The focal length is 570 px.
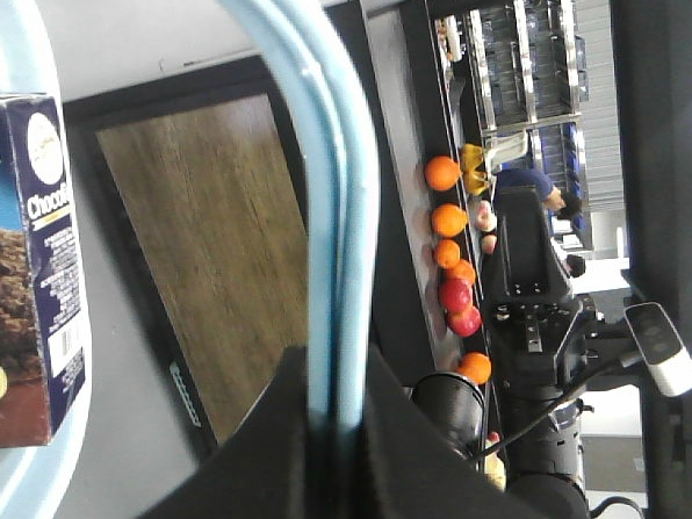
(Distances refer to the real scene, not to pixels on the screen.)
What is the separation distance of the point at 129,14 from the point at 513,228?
1.221 m

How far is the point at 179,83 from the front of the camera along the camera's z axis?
42.39 inches

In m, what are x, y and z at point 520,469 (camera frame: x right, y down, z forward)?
(0.134, 0.162, 0.454)

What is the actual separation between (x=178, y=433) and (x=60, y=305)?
4.587ft

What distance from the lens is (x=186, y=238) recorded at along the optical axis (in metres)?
1.246

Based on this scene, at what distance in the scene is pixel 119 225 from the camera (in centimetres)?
138.2

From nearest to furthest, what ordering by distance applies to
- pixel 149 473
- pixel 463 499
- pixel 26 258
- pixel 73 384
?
1. pixel 463 499
2. pixel 26 258
3. pixel 73 384
4. pixel 149 473

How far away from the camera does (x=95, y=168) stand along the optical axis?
4.348ft

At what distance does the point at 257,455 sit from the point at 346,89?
52 millimetres

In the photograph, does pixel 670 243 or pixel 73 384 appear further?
pixel 670 243

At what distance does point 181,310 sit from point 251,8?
1.334 meters

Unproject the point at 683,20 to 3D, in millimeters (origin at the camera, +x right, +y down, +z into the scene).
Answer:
(681, -484, 1167)

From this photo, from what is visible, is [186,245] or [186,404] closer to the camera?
[186,245]

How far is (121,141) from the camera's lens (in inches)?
46.34

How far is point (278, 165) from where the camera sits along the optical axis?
1.097m

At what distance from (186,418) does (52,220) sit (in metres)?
1.436

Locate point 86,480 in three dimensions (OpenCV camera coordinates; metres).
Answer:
(-0.553, 0.470, 1.233)

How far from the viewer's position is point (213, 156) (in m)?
1.129

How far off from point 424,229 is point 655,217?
1.947ft

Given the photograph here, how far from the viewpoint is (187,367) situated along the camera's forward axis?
4.769ft

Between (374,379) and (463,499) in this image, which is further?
(374,379)

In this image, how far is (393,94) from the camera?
1.271 meters

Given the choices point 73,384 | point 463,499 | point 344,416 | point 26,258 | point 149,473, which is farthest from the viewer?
point 149,473
